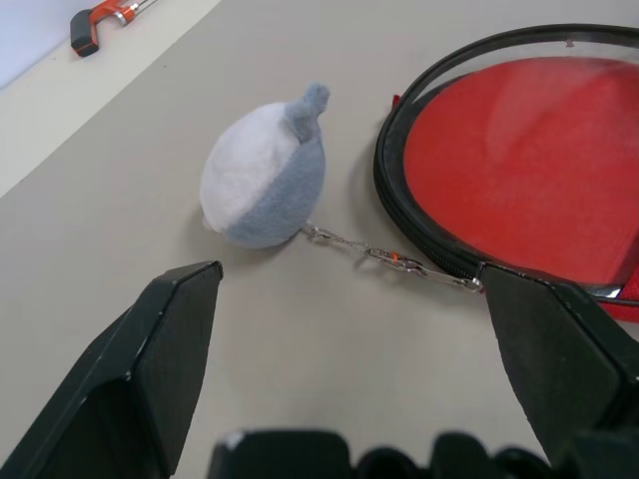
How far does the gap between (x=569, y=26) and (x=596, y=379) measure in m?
0.274

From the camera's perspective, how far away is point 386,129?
0.817 ft

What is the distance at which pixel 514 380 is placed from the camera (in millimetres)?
86

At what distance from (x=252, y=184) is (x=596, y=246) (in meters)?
0.168

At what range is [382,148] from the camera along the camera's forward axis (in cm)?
24.2

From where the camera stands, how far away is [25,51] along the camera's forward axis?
55.6cm

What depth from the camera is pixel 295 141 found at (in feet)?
0.633

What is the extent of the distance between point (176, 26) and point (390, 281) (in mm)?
458

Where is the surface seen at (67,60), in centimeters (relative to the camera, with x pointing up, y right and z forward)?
(24.8, -34.8, 54.2)

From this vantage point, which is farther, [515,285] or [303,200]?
[303,200]

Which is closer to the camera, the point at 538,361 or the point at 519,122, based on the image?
the point at 538,361

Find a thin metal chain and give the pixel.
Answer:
(384, 258)

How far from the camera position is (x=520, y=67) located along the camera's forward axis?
0.832 feet

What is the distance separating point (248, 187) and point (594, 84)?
0.694 ft

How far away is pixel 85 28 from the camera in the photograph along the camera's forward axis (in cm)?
52.9

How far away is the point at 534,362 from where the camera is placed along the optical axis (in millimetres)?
78

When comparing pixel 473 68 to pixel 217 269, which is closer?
pixel 217 269

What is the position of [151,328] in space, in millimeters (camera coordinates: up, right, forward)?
(-15, -27, 64)
